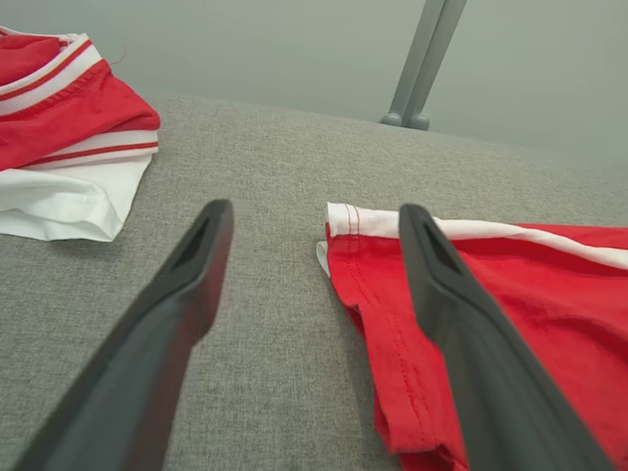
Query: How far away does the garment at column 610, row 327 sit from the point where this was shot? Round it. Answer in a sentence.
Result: The camera sees the garment at column 610, row 327 at a depth of 23cm.
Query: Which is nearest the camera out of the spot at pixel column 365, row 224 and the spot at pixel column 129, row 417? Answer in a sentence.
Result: Between the spot at pixel column 365, row 224 and the spot at pixel column 129, row 417, the one more in the foreground is the spot at pixel column 129, row 417.
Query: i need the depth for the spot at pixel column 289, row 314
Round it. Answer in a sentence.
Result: The spot at pixel column 289, row 314 is at a depth of 21cm.
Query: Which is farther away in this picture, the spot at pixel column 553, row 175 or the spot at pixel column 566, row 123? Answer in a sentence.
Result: As for the spot at pixel column 553, row 175 and the spot at pixel column 566, row 123, the farther away is the spot at pixel column 566, row 123.
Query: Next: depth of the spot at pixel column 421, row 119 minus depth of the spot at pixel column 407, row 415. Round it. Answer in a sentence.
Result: In this image, the spot at pixel column 421, row 119 is behind the spot at pixel column 407, row 415 by roughly 54cm.
